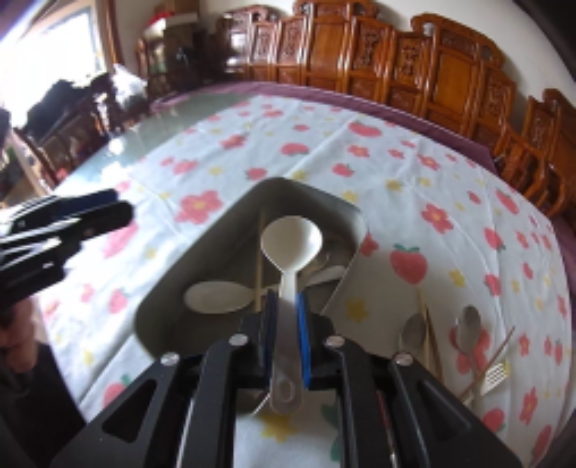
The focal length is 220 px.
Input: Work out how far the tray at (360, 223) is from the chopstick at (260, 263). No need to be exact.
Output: 108 mm
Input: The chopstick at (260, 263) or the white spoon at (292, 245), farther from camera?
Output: the chopstick
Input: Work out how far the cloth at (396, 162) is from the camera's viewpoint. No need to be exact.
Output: 348 mm
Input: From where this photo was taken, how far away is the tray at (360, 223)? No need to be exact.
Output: 198 mm
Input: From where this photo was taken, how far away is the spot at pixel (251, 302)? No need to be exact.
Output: 201 mm
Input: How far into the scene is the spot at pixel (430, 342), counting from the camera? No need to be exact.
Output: 168 mm
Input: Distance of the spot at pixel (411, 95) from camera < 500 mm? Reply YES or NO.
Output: NO
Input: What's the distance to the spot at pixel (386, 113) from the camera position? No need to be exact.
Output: 794 mm
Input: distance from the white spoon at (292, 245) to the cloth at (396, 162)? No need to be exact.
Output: 301 mm
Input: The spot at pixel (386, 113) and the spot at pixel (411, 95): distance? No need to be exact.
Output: 245 mm
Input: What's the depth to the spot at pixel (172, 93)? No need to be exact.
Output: 1167 mm
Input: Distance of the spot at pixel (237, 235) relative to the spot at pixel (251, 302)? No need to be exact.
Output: 71 mm
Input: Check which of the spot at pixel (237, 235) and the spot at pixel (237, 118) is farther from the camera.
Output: the spot at pixel (237, 118)
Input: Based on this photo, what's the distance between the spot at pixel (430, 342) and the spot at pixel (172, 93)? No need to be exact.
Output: 1814 mm
